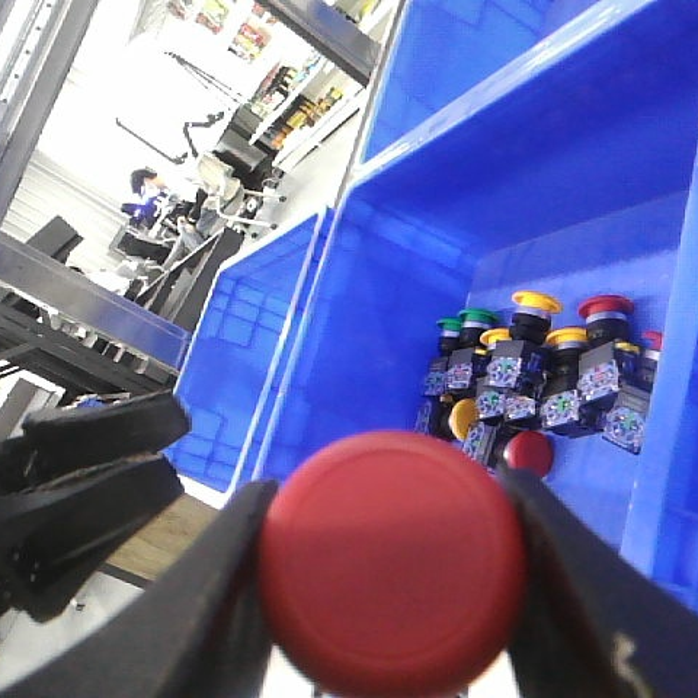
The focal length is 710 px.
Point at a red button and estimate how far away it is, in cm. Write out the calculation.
Pixel: (393, 559)
Opposite edges: (259, 564), (525, 564)
Size in the image = 525 − 259 = 266 px
True size ≈ 3.5 cm
Depth = focal length × true size / size in the image = 710 × 3.5 / 266 = 9.3 cm
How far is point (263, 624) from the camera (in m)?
0.10
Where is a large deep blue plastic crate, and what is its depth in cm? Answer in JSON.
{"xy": [631, 159], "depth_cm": 49.7}
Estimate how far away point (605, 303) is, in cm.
51.0
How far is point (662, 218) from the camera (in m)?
0.53
